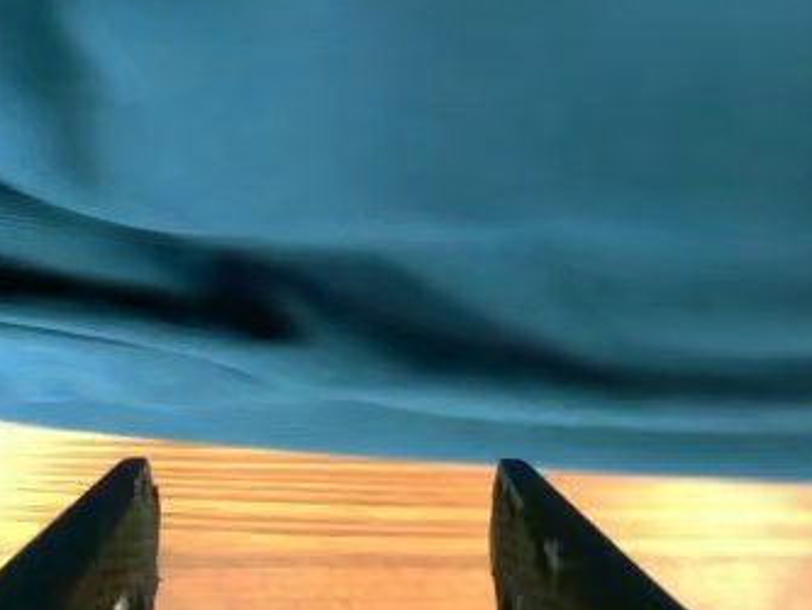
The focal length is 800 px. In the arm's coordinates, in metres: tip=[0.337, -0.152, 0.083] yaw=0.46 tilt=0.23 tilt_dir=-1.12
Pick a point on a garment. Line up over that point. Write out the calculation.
Garment: pixel (159, 106)
Going straight down, the gripper lands at: (329, 112)
Gap right in the image ≈ -0.034 m
Gap up in the image ≈ 0.000 m
Image right, in the arm's axes = (cos(yaw), sin(yaw)) = (cos(0.46), sin(0.46)) = (0.896, 0.444)
Image up, in the arm's axes = (-sin(yaw), cos(yaw)) = (-0.444, 0.896)
Move = gap right × image right + gap up × image up = -0.034 × (0.896, 0.444) + 0.000 × (-0.444, 0.896) = (-0.030, -0.015) m
Target = tip + move = (0.337, -0.152) + (-0.030, -0.015) = (0.307, -0.167) m
Distance to move = √((-0.030)² + (-0.015)²) = 0.034 m
Lined up before the move (within 0.02 m)? 0.034 ≥ 0.02, so no
